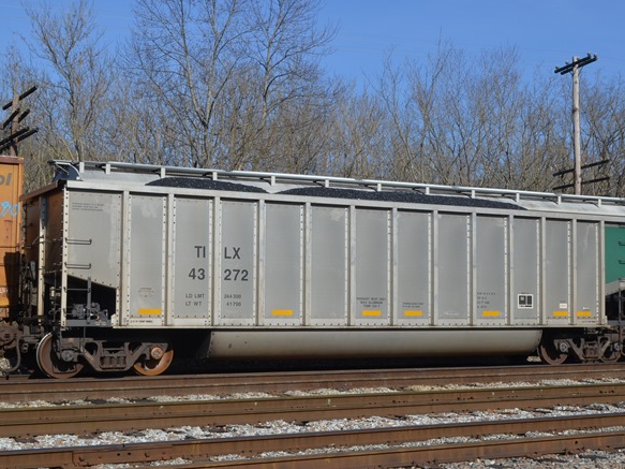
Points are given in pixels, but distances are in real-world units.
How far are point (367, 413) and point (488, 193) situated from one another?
27.5 ft

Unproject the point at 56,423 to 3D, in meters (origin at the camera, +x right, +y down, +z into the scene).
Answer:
(-2.87, 2.12, 9.23)

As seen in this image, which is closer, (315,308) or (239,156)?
(315,308)

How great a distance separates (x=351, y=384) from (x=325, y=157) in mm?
24638

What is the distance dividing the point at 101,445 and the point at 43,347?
6.02 m

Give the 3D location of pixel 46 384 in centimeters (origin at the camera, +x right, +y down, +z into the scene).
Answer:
(-403, 227, 1247)

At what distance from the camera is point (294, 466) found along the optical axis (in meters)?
7.44

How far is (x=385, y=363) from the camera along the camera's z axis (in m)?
18.1

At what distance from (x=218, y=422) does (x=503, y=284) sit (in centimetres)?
830

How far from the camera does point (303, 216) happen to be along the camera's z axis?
14864 mm

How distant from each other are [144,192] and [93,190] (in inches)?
31.9

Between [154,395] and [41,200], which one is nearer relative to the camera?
[154,395]

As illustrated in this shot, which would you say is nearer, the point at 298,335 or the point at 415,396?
the point at 415,396

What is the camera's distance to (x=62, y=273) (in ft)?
43.2

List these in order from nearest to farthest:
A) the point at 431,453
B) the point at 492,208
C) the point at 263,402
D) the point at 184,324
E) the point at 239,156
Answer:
the point at 431,453, the point at 263,402, the point at 184,324, the point at 492,208, the point at 239,156

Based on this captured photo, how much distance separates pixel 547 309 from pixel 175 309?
25.4 ft

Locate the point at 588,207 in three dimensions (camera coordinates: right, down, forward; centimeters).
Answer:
(621, -60, 1822)

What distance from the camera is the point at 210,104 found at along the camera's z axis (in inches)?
1079

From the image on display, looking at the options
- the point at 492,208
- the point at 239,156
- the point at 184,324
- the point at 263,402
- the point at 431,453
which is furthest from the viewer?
the point at 239,156

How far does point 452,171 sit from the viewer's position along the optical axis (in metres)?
38.2

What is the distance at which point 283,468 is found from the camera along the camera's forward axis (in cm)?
742

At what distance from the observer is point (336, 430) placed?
9.05 m

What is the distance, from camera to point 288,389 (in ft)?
42.9
